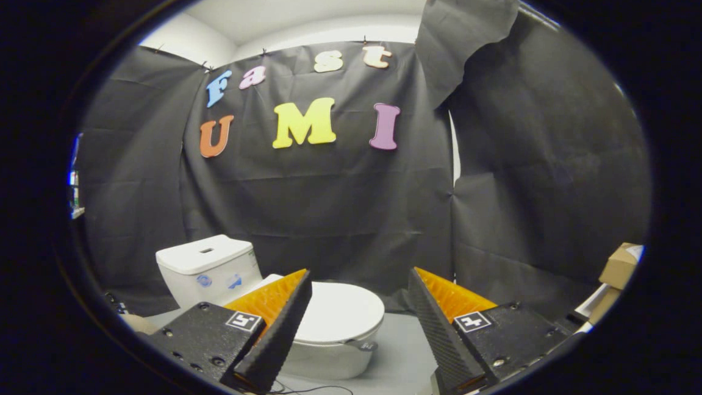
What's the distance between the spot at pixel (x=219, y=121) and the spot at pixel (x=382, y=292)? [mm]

About 1620 mm.

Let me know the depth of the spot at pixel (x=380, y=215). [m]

1.018 m from the camera.

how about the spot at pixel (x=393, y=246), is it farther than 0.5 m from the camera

yes

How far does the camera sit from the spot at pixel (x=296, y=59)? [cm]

103.7 cm or so.

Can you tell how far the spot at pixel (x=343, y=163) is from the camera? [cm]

It's about 101.8 cm away.

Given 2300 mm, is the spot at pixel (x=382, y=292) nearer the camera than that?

yes

